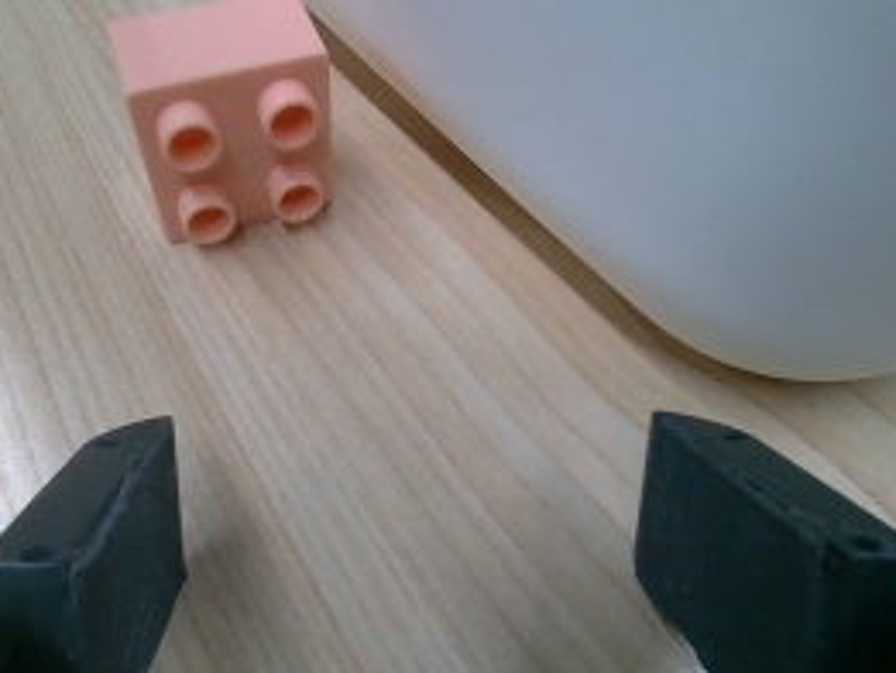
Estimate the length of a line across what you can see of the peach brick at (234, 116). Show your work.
Actual size ≈ 3.1 cm
Edge pixels: (139, 138), (327, 95)
Size in pixels = √((327 - 139)² + (138 - 95)²) = 193 px
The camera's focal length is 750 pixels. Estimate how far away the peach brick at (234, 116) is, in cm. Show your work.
Depth = focal length × actual size / size in pixels = 750 × 3.1 / 193 = 12.0 cm
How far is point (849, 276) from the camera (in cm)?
9.1
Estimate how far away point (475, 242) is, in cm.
13.7
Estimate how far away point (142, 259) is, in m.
0.14
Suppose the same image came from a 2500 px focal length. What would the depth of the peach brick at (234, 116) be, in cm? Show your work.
Depth = focal length × actual size / size in pixels = 2500 × 3.1 / 193 = 40.2 cm
